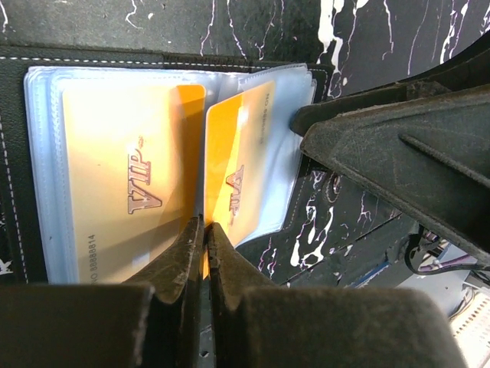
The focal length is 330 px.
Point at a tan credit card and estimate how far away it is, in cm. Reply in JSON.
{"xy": [133, 126], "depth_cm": 11.9}
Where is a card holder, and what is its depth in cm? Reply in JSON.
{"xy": [7, 61], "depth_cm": 9.8}
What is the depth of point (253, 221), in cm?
19.0
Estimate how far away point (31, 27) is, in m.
0.099
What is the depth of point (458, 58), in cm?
15.8
